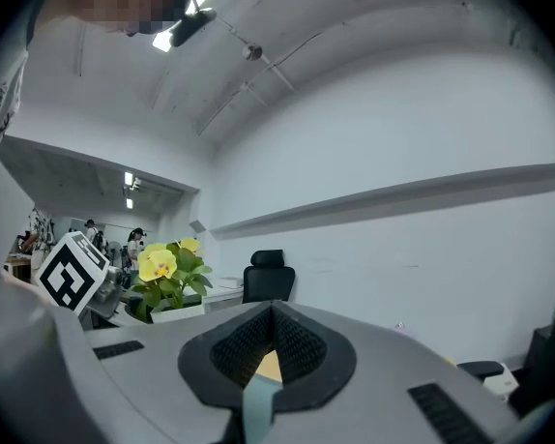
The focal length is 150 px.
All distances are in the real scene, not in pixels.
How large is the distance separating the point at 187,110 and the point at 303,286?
3169mm

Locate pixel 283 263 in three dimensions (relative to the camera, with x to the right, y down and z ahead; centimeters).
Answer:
(5.8, 37.2, 127.6)

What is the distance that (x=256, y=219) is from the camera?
1.552 metres

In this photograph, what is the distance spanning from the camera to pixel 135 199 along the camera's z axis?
14.486 feet

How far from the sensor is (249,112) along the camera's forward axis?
1.953 m

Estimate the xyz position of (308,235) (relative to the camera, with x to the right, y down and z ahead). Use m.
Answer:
(0.274, 0.117, 1.257)

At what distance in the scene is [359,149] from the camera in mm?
964

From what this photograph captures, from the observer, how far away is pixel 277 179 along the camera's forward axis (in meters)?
1.413

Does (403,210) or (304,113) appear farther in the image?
(304,113)

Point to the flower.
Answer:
(165, 268)

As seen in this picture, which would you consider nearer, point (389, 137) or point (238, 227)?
point (389, 137)

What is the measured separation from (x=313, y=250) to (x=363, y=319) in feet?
2.171

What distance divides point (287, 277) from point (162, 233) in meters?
5.907

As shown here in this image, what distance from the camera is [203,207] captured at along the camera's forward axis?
2162 millimetres

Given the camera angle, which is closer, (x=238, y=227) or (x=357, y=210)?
(x=357, y=210)

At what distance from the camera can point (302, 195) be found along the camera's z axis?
120.0 centimetres

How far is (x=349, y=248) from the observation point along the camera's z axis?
1.029 metres

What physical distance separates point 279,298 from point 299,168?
3.733ft
